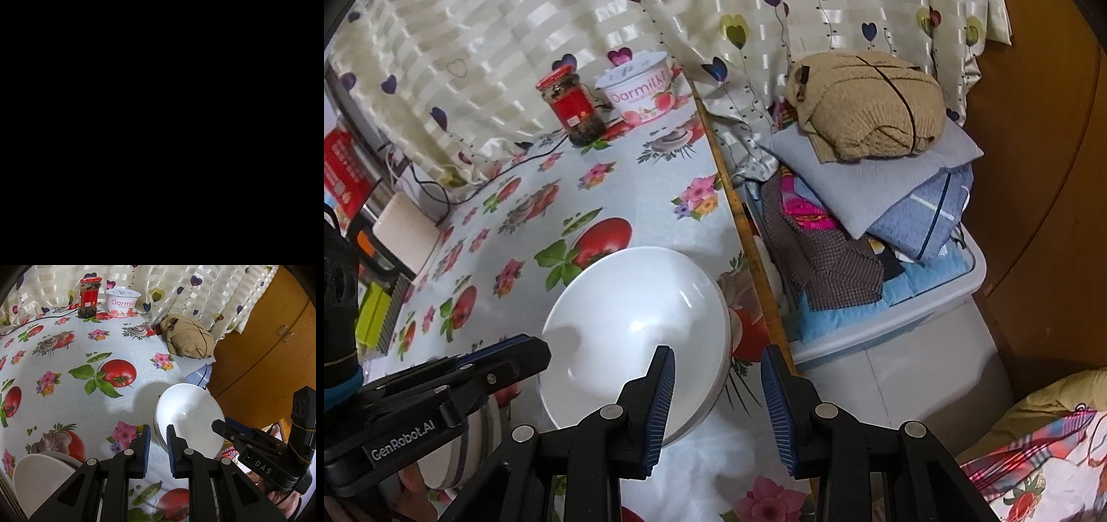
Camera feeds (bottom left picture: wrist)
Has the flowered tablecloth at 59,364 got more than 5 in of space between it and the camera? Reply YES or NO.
YES
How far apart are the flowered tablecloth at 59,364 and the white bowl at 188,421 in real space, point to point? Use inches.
~10.3 in
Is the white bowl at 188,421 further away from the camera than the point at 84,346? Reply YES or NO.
NO
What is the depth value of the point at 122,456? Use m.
~0.072 m
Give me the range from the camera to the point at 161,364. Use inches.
~10.2 in
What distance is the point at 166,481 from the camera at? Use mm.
~151 mm
